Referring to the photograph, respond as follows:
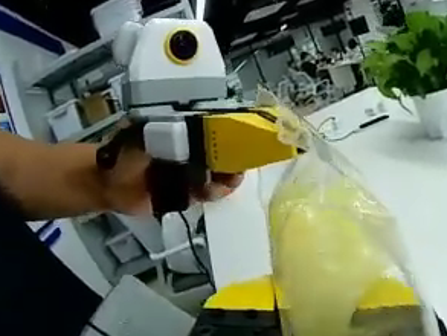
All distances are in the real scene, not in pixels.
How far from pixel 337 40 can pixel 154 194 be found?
5763 mm

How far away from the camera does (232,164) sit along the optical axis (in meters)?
0.148

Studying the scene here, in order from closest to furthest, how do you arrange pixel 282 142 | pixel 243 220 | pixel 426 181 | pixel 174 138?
pixel 282 142, pixel 174 138, pixel 426 181, pixel 243 220

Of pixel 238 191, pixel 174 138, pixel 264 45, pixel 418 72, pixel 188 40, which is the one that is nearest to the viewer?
pixel 174 138

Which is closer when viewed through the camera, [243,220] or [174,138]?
[174,138]

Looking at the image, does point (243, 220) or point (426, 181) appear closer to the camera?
point (426, 181)

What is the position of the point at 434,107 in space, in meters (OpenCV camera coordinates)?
(0.481, -0.136, 0.619)

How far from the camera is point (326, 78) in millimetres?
5332

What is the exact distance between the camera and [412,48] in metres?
0.585

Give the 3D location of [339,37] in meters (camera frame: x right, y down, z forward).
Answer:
(1.986, -2.337, 5.125)

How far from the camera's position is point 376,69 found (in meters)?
0.708

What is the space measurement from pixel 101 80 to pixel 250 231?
345.7 centimetres

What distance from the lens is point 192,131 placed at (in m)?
0.163

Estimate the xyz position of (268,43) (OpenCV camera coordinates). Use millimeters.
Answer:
(722, -2215, 5426)

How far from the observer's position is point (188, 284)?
140.5 cm

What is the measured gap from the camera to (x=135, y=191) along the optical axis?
27.1 cm

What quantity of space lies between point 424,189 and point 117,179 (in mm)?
520

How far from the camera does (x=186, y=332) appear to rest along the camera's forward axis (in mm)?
395

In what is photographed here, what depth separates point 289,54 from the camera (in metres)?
5.409

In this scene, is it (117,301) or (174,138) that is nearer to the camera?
(174,138)

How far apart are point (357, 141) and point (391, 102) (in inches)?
16.64

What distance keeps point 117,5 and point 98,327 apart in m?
2.548

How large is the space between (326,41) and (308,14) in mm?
596
